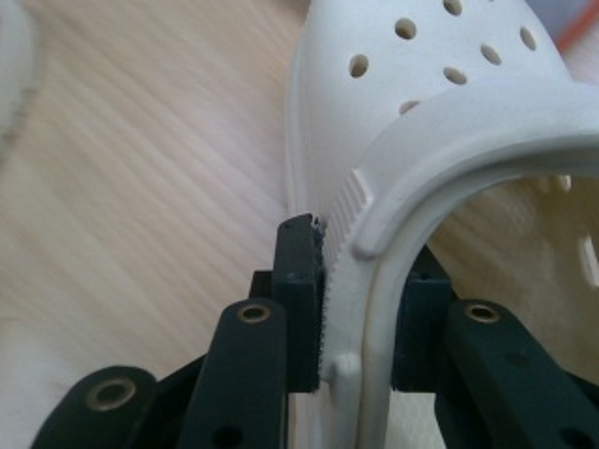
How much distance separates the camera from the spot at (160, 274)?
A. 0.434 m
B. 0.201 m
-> B. 0.201 m
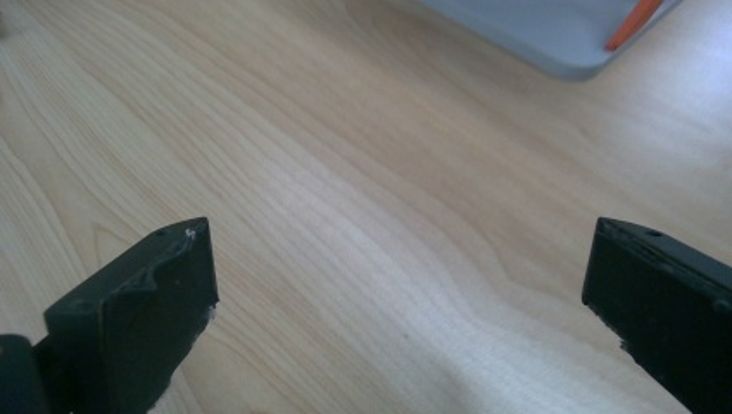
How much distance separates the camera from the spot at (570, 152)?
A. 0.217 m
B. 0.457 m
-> A. 0.217 m
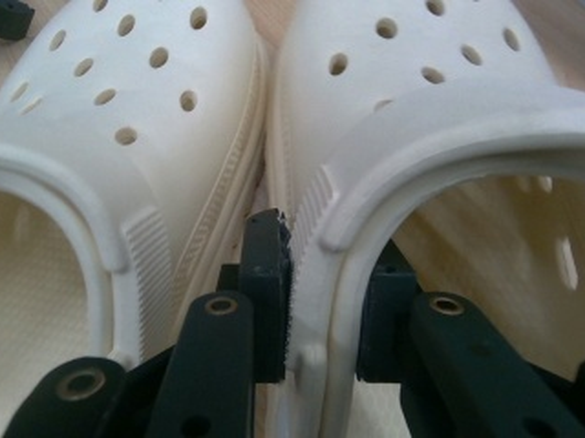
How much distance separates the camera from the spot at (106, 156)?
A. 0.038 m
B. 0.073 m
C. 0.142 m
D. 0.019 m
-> B. 0.073 m
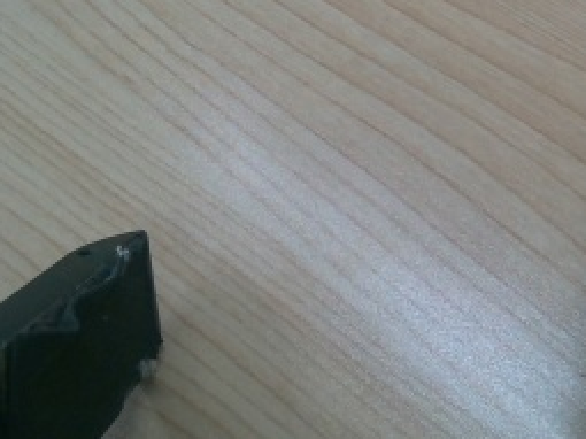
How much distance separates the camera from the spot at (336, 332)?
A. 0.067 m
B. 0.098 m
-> B. 0.098 m
